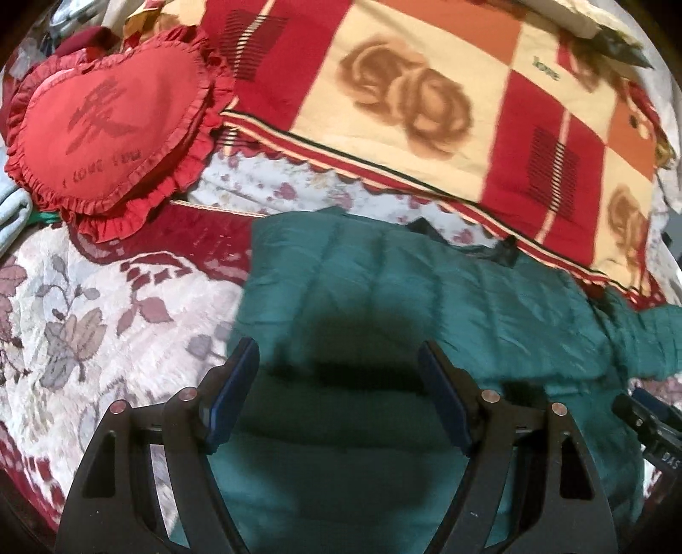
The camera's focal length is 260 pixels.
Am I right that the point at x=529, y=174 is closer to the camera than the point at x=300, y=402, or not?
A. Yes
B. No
B.
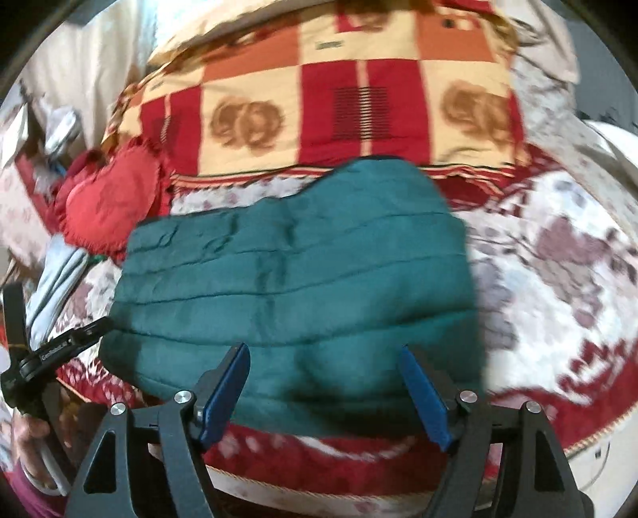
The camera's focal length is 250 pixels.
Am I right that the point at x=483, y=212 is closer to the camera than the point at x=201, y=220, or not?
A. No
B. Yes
A.
